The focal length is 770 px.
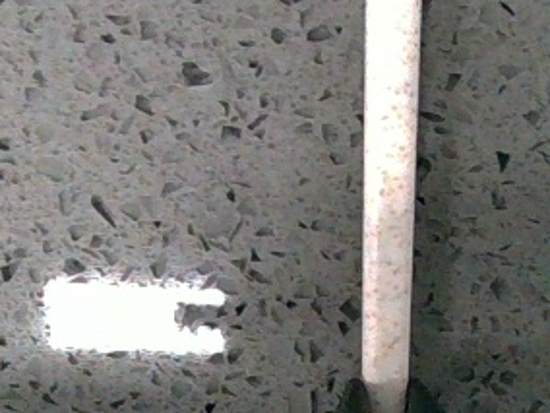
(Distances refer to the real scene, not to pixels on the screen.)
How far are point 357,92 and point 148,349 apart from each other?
44mm

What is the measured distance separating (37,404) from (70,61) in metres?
0.047

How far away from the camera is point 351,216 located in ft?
0.324

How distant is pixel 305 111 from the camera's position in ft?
0.320

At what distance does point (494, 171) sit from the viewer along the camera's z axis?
0.096 meters

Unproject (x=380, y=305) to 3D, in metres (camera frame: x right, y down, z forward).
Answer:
(0.013, 0.012, 0.096)

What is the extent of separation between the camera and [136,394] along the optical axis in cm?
10.6

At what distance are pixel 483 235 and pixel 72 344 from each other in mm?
57

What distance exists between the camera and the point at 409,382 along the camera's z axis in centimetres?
9.7

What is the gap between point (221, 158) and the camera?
0.100 m

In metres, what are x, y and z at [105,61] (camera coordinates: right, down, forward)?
(-0.021, -0.018, 0.099)

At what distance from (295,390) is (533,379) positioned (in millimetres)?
32

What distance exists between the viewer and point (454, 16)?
9.4cm

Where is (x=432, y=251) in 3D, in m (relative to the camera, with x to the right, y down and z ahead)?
(0.020, 0.006, 0.099)

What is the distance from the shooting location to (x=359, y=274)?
0.328 ft

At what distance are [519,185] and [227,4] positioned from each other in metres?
0.043

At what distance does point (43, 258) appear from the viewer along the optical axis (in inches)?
4.10
